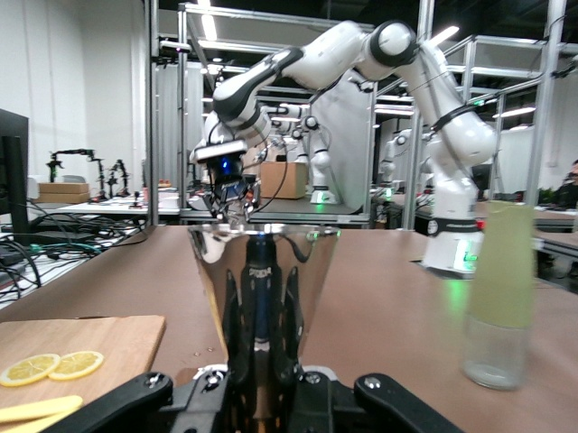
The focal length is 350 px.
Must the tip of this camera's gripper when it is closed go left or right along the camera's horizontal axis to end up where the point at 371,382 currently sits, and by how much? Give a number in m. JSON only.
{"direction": "right", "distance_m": 0.034}

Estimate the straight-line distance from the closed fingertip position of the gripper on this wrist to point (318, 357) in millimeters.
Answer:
363

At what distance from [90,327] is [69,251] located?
1.992 feet

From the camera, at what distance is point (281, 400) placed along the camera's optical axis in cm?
10.6

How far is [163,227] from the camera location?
1.489 m

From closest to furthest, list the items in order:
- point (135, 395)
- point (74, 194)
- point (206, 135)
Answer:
point (135, 395)
point (206, 135)
point (74, 194)

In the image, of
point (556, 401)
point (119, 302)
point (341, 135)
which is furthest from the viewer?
point (341, 135)

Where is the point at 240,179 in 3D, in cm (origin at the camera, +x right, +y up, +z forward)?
(-10.2, 8.1, 69.2)

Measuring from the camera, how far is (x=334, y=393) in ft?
0.356

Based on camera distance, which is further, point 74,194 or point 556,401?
point 74,194

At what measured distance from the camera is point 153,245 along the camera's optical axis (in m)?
1.153

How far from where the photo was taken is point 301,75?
77.3 centimetres

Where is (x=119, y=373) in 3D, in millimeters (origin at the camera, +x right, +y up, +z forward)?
(-203, -181, 408)

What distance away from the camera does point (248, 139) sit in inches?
30.12

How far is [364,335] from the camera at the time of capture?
571 mm

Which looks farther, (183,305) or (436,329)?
(183,305)

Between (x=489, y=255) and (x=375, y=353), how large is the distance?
21.3 cm

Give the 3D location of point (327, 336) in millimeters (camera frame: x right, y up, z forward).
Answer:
(57, -188, 566)

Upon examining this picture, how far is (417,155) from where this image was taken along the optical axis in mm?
1577

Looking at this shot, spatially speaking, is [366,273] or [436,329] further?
[366,273]

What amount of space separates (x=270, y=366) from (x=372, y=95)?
7.551ft

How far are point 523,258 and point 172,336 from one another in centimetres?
49.6

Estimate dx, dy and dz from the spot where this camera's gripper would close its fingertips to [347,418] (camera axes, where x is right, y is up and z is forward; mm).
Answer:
(26, 5, -64)

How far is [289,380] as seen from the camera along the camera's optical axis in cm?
10.6

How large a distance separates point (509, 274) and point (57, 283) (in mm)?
843

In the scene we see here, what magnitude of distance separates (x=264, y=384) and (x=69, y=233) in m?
1.287

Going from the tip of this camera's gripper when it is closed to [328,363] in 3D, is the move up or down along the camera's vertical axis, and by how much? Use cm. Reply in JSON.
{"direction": "down", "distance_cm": 13.6}
